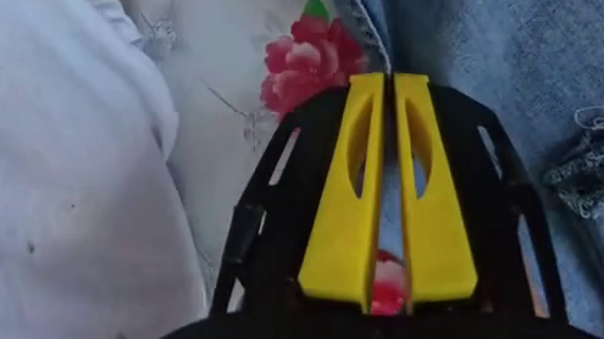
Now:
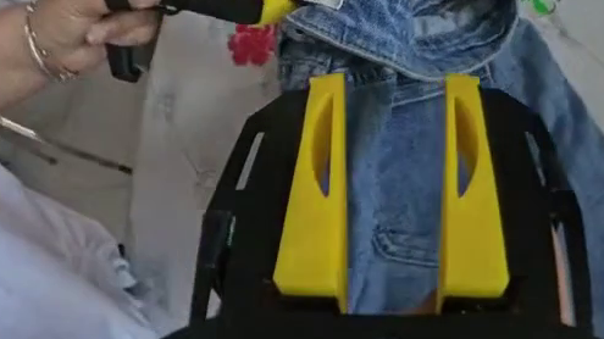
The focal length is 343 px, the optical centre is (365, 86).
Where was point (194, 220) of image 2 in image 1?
out of view
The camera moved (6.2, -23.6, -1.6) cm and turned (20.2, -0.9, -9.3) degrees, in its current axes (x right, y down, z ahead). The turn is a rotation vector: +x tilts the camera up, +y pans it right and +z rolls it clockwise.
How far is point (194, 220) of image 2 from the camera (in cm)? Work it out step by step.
Match in image 1: out of view, so can't triangulate
Depth by eye: about 38.9 cm
